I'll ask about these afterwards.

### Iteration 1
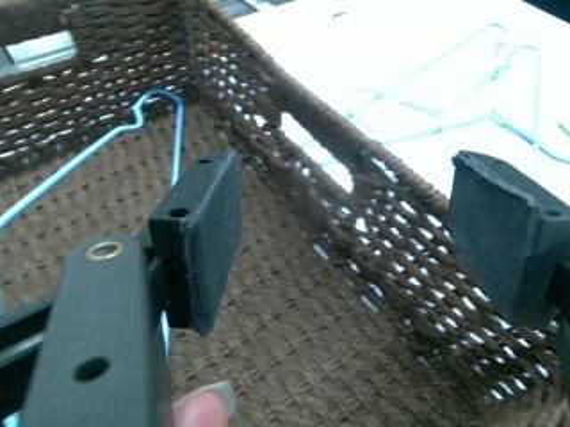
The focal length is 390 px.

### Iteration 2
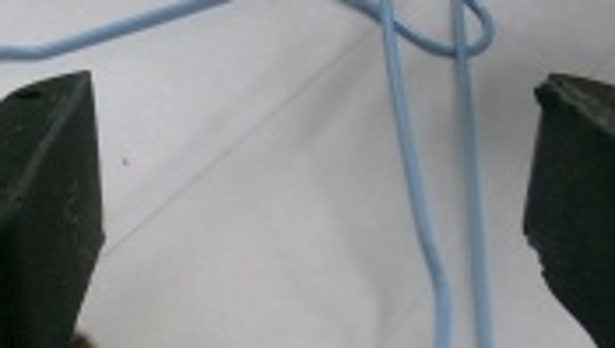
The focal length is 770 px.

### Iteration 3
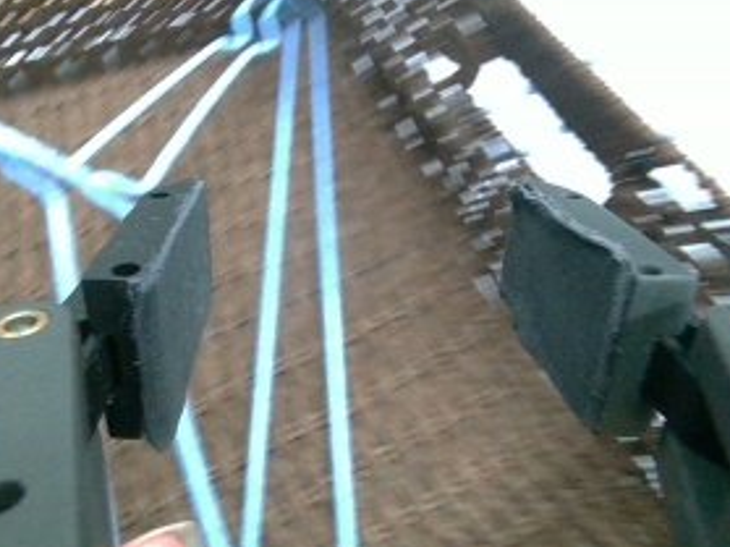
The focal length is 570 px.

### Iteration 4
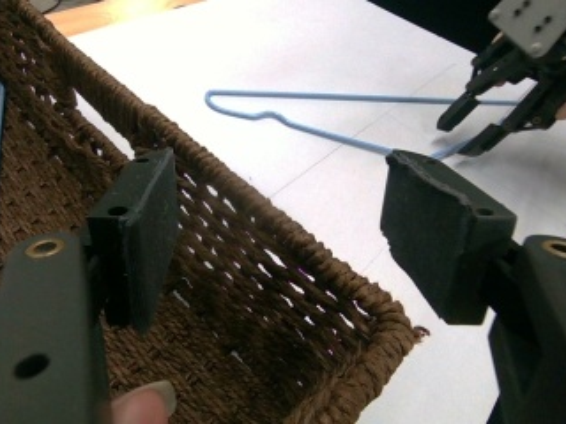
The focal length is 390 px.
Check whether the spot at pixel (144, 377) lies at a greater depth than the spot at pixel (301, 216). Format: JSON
{"answer": false}
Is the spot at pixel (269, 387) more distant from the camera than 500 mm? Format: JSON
{"answer": false}
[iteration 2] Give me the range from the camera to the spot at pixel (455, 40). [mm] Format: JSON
{"answer_mm": 364}
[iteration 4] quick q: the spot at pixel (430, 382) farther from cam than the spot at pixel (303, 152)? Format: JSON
{"answer": false}
